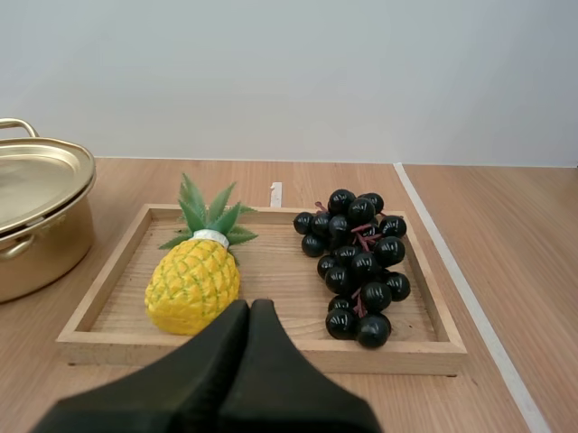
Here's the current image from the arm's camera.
Input: quick q: the point at [30, 111] farther from cam than the point at [79, 373]?
(a) Yes
(b) No
Output: a
Input: The point at [421, 226] — depth?
(a) 67.8 centimeters
(b) 36.7 centimeters
(c) 125.1 centimeters
Output: b
Input: how far between the point at [61, 101] and the point at [30, 111]
(a) 4.7 centimeters
(b) 2.6 centimeters
Output: a
Input: what depth is the point at [151, 327] at
(a) 24.6 centimeters
(b) 53.5 centimeters
(c) 11.3 centimeters
Output: a
Input: How far is the point at [286, 78] from where the picture was taken?
(a) 24.0 centimeters
(b) 41.7 centimeters
(c) 13.8 centimeters
Output: b
